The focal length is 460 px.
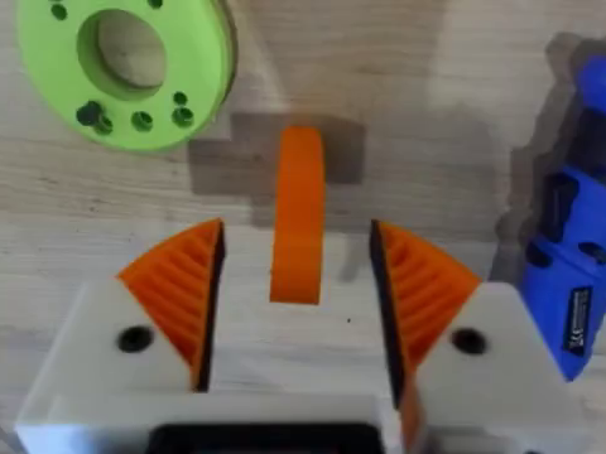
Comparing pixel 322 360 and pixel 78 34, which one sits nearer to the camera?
pixel 78 34

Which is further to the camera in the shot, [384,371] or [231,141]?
[384,371]

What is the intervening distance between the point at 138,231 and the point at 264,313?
9.5cm

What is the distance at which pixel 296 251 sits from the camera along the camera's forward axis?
0.178m

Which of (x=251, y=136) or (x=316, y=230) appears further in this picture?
(x=251, y=136)

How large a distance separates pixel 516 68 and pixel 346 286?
0.496ft

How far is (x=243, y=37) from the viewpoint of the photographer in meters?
0.207

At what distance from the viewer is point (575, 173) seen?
0.701 feet

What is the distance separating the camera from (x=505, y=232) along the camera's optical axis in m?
0.266

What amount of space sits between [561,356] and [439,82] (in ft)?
0.541

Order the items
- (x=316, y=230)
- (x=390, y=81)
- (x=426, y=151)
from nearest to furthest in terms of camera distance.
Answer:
(x=316, y=230) → (x=390, y=81) → (x=426, y=151)

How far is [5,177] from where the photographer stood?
0.804ft

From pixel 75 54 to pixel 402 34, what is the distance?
14.2 centimetres

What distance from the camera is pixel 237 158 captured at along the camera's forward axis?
240 mm

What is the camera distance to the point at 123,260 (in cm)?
27.6

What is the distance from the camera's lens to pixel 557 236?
22.9 cm

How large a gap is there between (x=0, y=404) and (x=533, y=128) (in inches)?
16.19

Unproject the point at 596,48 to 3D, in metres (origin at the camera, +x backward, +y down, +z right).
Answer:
(-0.210, -0.081, 0.133)

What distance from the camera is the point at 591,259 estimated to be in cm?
22.7

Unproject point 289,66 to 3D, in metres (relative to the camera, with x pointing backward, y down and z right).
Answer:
(-0.214, -0.075, -0.006)

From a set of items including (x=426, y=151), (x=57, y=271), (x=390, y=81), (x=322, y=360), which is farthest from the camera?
(x=322, y=360)

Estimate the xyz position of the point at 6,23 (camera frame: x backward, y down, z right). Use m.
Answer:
(-0.203, -0.092, -0.133)

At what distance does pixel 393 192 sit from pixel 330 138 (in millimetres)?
47
